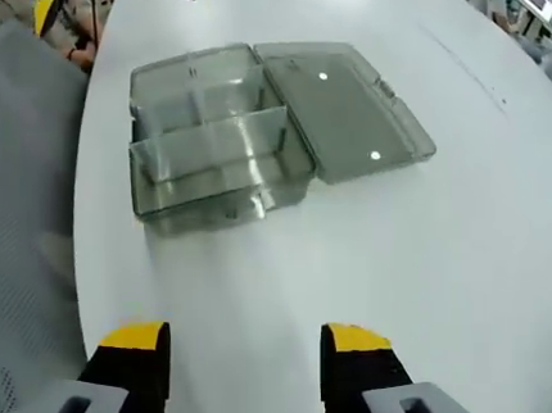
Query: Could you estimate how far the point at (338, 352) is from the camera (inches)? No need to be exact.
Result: 3
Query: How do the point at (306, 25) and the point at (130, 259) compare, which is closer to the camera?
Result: point at (130, 259)
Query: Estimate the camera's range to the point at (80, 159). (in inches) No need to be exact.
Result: 8
